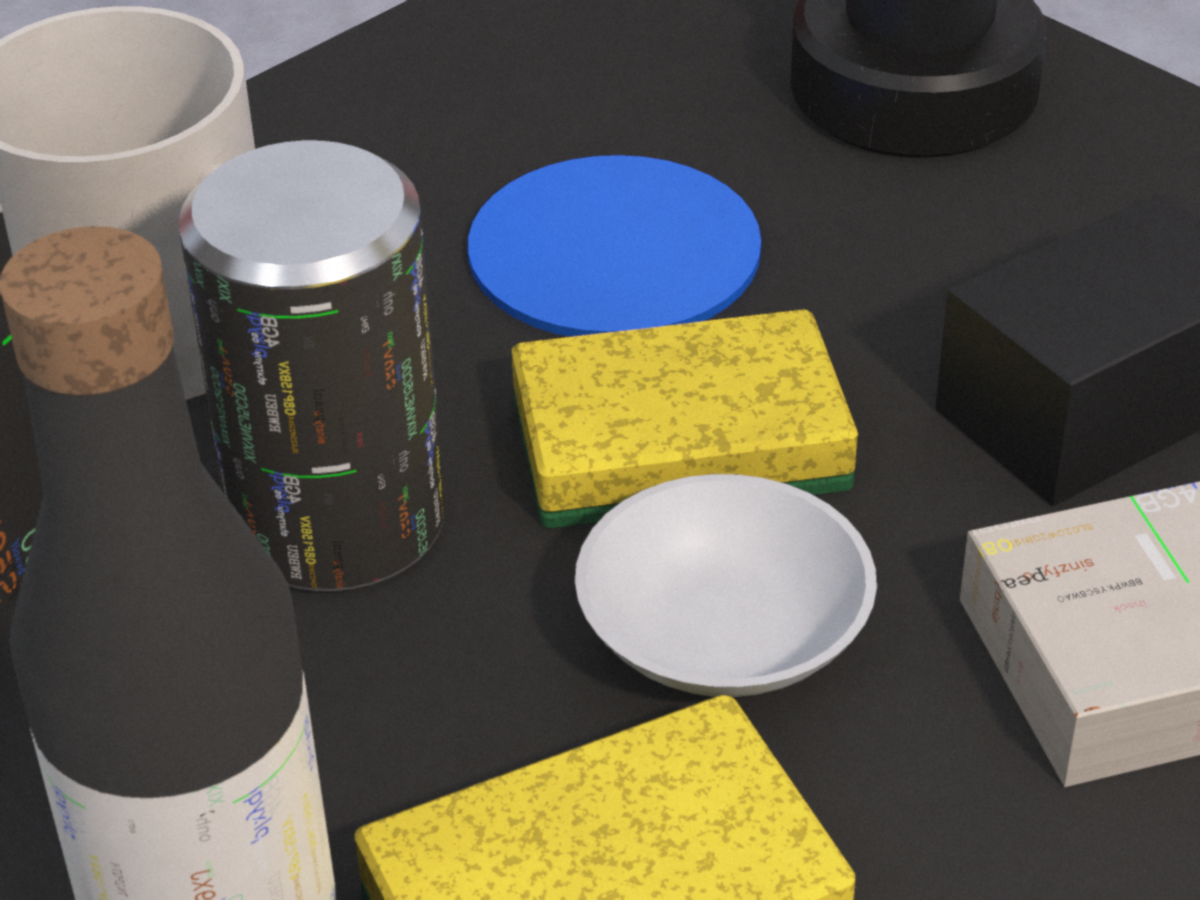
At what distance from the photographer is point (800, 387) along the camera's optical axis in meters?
0.733

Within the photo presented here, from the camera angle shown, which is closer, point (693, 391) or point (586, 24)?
point (693, 391)

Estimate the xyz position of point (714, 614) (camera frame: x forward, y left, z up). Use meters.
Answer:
(0.689, -0.033, -0.048)

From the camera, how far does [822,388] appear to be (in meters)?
0.733

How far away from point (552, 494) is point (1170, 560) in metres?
0.182

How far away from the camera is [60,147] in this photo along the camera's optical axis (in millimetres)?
791

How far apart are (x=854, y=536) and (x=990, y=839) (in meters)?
0.100

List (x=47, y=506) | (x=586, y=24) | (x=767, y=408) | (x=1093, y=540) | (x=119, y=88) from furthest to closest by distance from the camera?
(x=586, y=24) → (x=119, y=88) → (x=767, y=408) → (x=1093, y=540) → (x=47, y=506)

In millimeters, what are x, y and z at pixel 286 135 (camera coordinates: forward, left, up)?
(885, 118, 118)

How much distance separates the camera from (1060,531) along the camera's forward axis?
67.5 cm

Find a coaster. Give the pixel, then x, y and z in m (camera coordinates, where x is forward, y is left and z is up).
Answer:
(613, 246), at (0.823, -0.005, 0.071)

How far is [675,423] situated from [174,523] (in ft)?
0.902

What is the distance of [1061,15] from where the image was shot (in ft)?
7.970

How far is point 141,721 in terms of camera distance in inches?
18.94

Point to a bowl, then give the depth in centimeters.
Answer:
(725, 583), 69.8 centimeters

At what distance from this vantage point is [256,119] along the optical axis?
893mm

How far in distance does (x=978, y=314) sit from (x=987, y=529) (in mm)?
77

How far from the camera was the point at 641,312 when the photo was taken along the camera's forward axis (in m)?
0.795

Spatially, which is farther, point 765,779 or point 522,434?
point 522,434
